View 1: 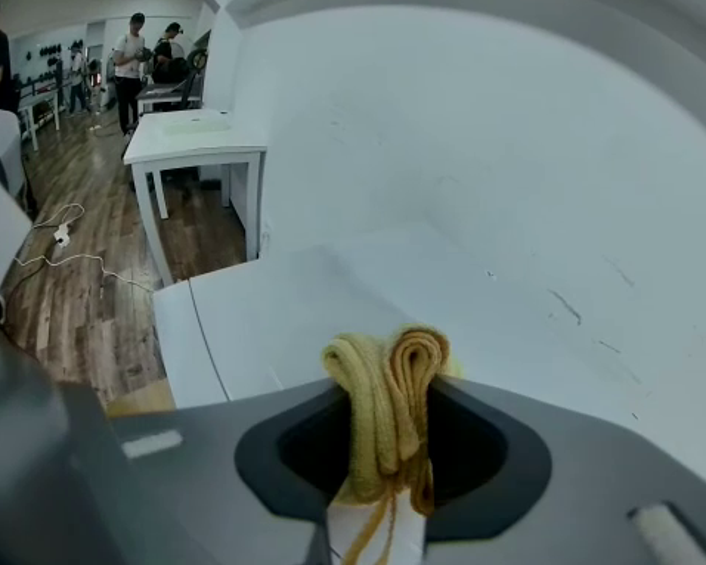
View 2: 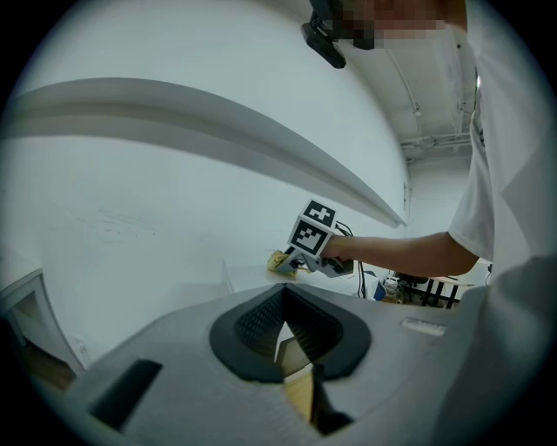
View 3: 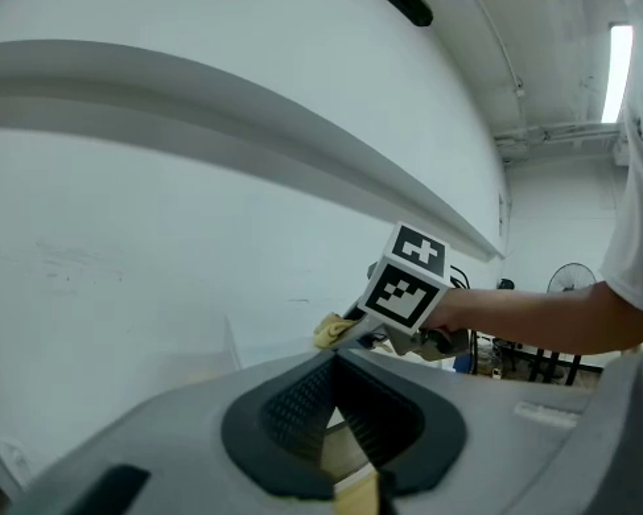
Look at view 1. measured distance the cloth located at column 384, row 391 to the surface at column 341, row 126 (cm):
63.7
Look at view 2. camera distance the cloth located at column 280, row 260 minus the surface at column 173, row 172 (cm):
-6.1
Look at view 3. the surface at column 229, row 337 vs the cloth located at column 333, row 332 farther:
surface at column 229, row 337
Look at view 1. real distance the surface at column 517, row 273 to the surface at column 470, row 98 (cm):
31.5
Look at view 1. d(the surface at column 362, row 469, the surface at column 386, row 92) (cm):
58.8
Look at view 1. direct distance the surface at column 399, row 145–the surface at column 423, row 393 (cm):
47.0
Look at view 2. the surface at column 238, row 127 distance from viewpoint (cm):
46.5
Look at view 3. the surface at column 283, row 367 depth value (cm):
8.7
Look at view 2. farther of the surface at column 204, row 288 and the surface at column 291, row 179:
surface at column 291, row 179
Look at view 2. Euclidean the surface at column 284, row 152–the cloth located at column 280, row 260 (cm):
54.2
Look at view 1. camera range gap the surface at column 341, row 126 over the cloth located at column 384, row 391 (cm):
43.9
